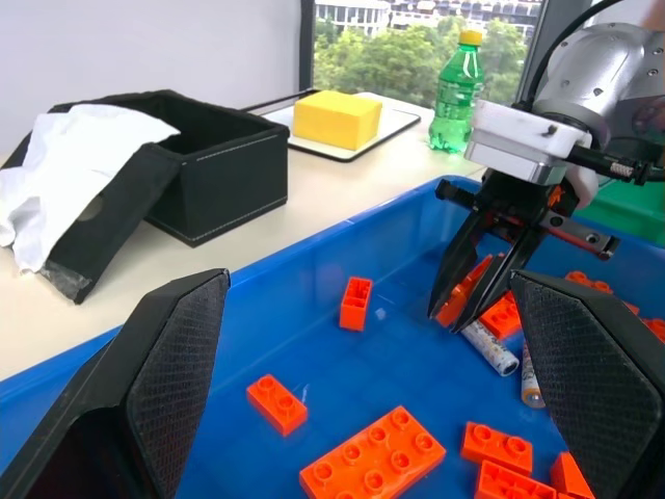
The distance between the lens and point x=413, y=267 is 331 millimetres.
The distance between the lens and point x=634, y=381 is 60 millimetres.
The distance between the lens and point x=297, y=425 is 206 millimetres.
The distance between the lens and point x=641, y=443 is 58 millimetres.
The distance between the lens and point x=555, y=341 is 81 millimetres.
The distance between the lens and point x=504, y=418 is 216 millimetres.
